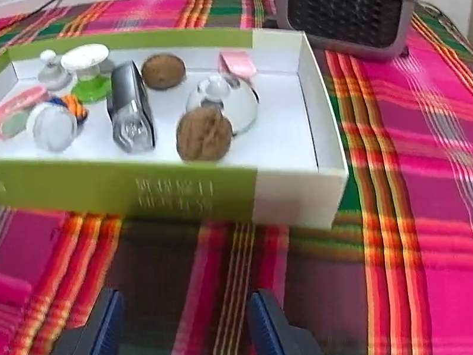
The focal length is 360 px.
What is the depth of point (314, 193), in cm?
14.3
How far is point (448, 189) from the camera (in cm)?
16.8
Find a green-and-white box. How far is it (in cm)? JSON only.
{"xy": [282, 171], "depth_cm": 13.7}
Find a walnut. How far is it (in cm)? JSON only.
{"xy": [203, 131], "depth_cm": 17.7}
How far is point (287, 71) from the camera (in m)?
0.25
